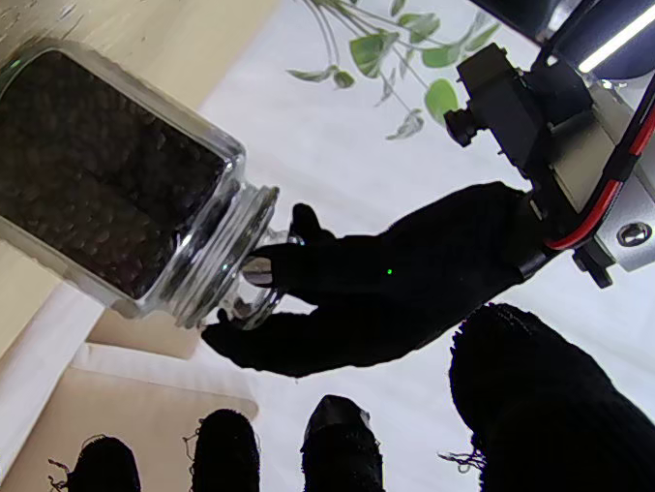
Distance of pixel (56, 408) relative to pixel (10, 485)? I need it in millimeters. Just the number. 87
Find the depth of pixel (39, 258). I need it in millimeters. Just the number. 259
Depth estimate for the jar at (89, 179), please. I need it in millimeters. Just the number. 237
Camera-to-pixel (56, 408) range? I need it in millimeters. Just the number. 511
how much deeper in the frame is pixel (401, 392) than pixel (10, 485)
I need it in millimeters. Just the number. 217
